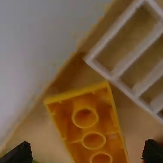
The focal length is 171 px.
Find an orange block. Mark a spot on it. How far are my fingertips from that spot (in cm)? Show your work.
Where the fingertips would meet: pixel (88, 150), depth ≈ 9.5 cm
Orange block: pixel (97, 133), depth ≈ 9.5 cm
Forward = object depth - fingertip depth = 9.5 - 9.5 = 0.0 cm
Right of the fingertips ≈ 0.5 cm
Down from the fingertips ≈ -1.0 cm
Total distance = √(forward² + right² + down²) = √(0.0² + 0.5² + (-1.0)²) = 1.1 cm
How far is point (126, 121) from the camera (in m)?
0.119
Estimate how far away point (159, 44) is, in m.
0.096
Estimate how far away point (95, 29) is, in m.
0.092
